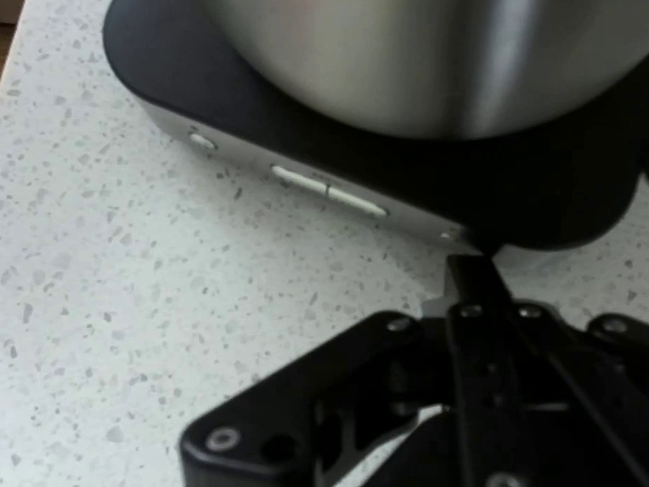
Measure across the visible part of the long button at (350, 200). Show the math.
Physical size ≈ 2.1 cm
Endpoints: (327, 191), (388, 214)
Apparent size = √((388 - 327)² + (214 - 191)²) = 65 px
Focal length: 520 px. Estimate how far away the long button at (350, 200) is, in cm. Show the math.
Depth = focal length · physical size / apparent size = 520 · 2.1 / 65 = 16.8 cm
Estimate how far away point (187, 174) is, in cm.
19.0
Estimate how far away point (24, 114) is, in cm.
19.4
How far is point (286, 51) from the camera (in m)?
0.13
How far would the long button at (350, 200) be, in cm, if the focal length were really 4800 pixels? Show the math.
Depth = focal length · physical size / apparent size = 4800 · 2.1 / 65 = 155.1 cm
